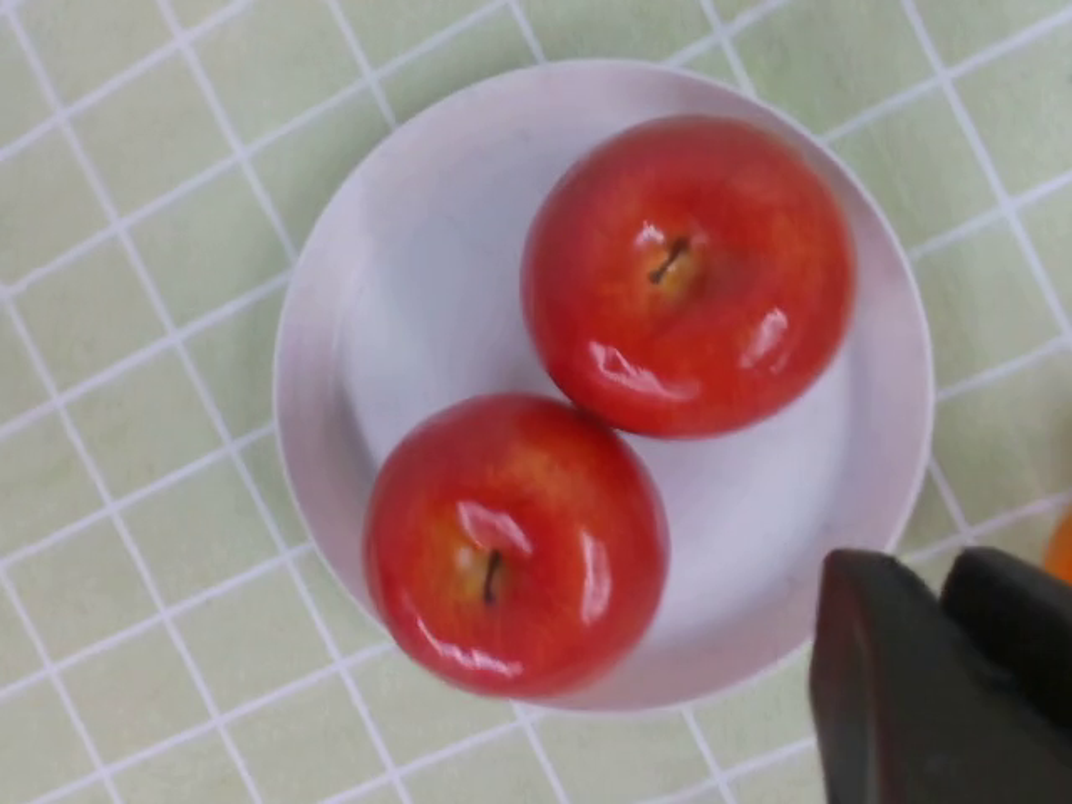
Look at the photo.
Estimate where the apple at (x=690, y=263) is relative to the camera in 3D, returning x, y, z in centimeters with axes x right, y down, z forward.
(3.6, -3.6, 22.7)
